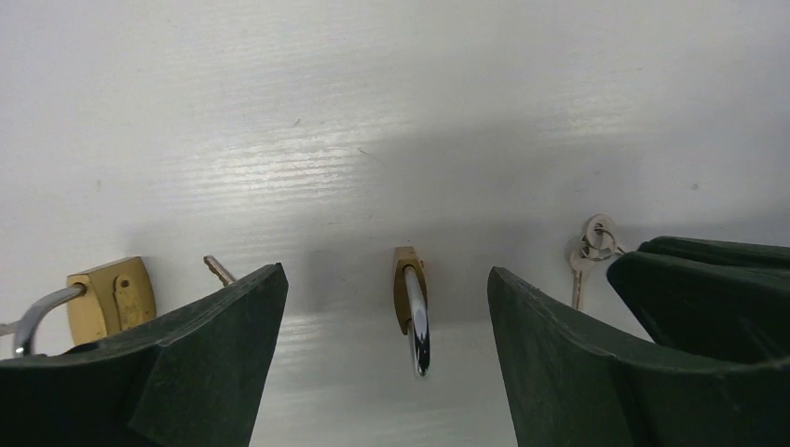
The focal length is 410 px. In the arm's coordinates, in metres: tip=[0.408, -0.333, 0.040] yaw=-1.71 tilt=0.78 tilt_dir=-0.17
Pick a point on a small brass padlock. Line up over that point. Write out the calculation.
Small brass padlock: at (116, 306)
Going straight down, the gripper lands at: (388, 260)
Gap right in the image ≈ -0.103 m
Gap up in the image ≈ -0.013 m
Image right, in the arm's axes = (cos(yaw), sin(yaw)) = (cos(-1.71), sin(-1.71)) = (-0.139, -0.990)
Image up, in the arm's axes = (-sin(yaw), cos(yaw)) = (0.990, -0.139)
Move = gap right * image right + gap up * image up = -0.103 * (-0.139, -0.990) + (-0.013) * (0.990, -0.139) = (0.001, 0.104) m
Goal = tip + move = (0.408, -0.333) + (0.001, 0.104) = (0.409, -0.229) m
Length of the move = sqrt(0.001^2 + 0.104^2) = 0.104 m
Already lined up (within 0.02 m)? 0.104 >= 0.02, so no
